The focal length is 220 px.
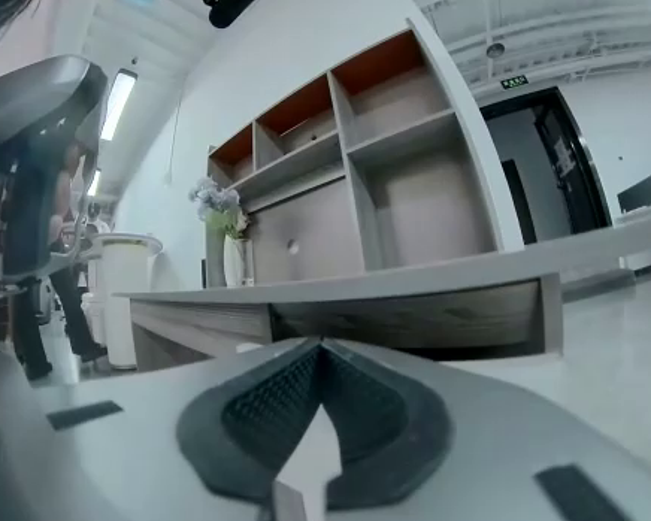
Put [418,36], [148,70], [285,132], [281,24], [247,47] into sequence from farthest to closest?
1. [148,70]
2. [247,47]
3. [281,24]
4. [285,132]
5. [418,36]

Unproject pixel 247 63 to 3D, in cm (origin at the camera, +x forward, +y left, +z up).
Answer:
(100.0, 48.3, 114.5)

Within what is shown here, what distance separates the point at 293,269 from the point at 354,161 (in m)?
0.400

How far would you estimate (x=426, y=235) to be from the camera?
49.9 cm

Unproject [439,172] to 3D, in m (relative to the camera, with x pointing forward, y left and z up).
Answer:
(0.471, -0.272, 0.205)

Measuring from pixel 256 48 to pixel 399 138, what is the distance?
1261 mm

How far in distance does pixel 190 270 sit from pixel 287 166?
0.990m

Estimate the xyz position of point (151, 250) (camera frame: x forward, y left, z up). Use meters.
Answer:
(1.286, 1.141, 0.039)

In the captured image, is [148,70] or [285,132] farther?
[148,70]

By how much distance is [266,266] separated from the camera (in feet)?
2.666

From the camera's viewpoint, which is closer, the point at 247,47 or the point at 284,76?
the point at 284,76

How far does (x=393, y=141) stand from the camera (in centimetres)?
42.7

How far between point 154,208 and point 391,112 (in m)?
2.129

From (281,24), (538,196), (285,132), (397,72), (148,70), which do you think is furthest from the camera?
(538,196)

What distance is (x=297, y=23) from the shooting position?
774mm

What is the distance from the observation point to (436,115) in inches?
13.76

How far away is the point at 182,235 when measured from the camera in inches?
52.17

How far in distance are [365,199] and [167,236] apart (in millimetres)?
1596

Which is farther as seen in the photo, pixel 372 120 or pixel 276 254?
pixel 276 254

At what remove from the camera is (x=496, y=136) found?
247.1 cm

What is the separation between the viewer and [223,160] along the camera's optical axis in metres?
0.872

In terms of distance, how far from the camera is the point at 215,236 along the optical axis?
836 millimetres

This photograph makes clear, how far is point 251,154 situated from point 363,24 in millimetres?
698
